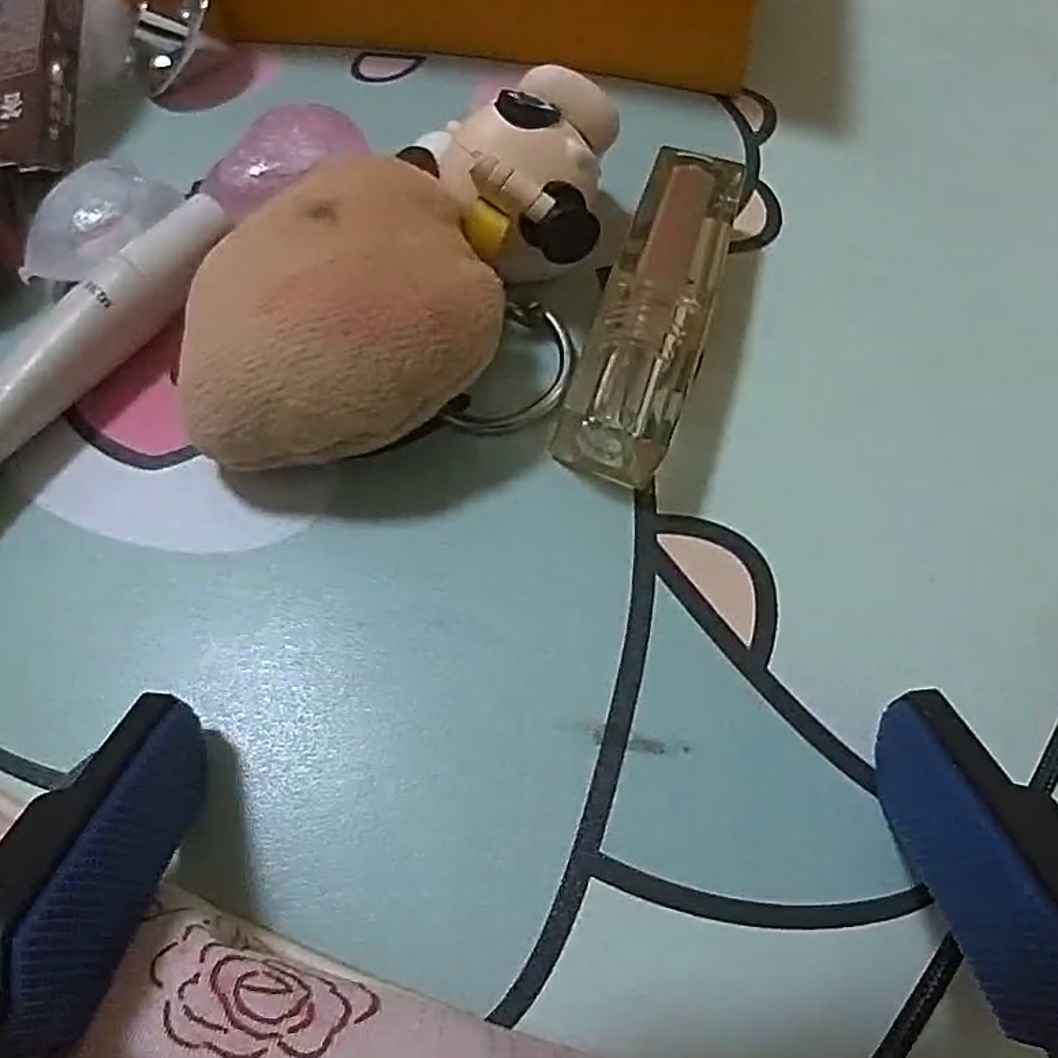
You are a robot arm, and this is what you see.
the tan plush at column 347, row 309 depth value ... 11.5 cm
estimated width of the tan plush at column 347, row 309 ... 5.1 cm
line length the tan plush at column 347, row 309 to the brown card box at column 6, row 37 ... 14.4 cm
